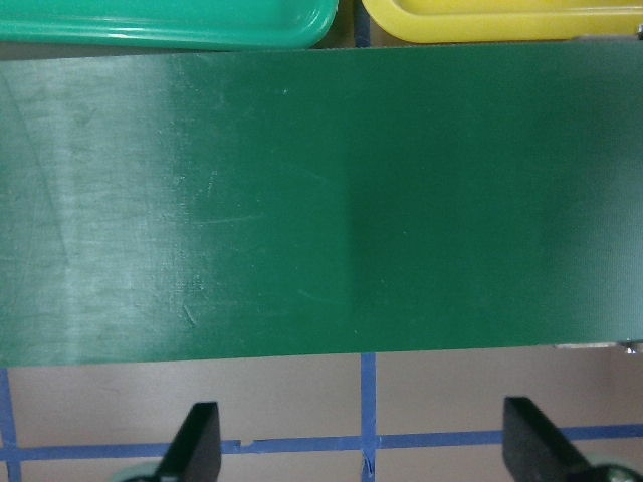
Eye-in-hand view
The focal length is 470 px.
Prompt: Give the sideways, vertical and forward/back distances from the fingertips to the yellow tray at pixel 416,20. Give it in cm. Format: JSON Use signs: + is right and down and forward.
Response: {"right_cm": 3.9, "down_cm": -16.7, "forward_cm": 11.5}

